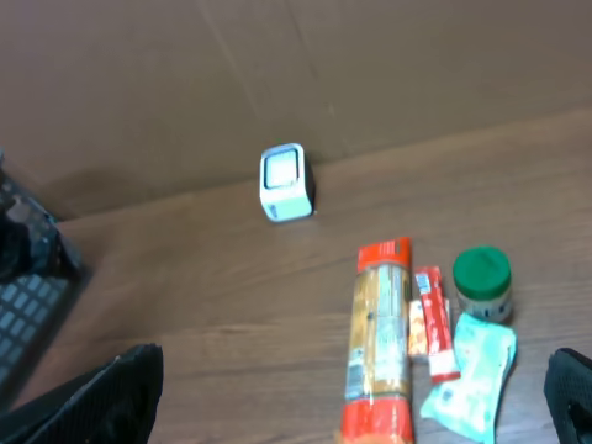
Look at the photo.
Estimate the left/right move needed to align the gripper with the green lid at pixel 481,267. 144 mm right
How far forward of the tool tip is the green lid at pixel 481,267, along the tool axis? About 333 mm
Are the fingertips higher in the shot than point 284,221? No
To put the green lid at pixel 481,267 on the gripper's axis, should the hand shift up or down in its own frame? Down
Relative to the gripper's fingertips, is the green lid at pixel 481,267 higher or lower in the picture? Higher
